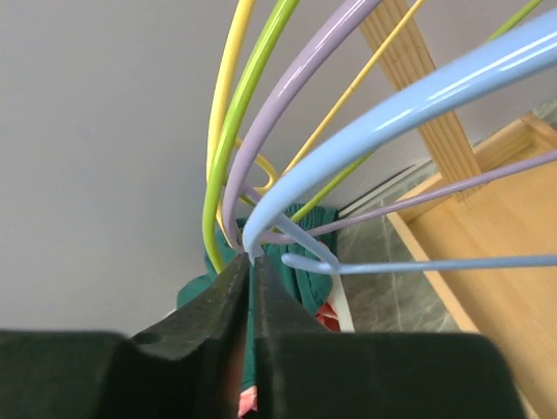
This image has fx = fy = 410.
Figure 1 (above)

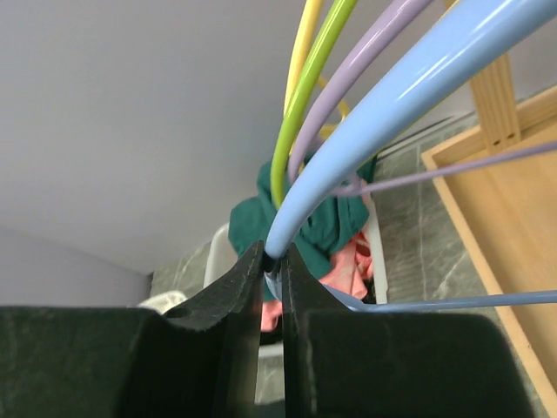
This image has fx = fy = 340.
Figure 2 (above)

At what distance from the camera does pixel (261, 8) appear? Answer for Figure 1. 45.1 centimetres
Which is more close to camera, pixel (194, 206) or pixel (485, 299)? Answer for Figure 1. pixel (485, 299)
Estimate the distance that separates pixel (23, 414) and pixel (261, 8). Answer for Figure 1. 48.3 centimetres
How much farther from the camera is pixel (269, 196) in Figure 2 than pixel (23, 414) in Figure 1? 54.7 centimetres
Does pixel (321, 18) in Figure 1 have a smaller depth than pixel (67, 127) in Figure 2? yes
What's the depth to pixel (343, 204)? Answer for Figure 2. 47.9 centimetres
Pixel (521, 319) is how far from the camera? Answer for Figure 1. 48.0 centimetres
